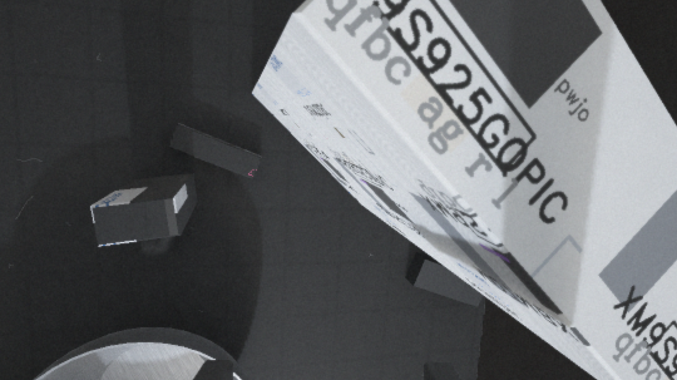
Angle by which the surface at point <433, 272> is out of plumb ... 90°
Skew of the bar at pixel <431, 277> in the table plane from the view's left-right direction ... 23°
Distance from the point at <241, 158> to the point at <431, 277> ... 17cm
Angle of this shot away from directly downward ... 17°
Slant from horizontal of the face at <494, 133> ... 0°
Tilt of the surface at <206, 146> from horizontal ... 0°
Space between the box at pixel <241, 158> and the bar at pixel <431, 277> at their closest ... 14cm
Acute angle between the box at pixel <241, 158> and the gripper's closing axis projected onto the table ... 23°
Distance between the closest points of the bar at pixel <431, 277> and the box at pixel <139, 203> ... 17cm
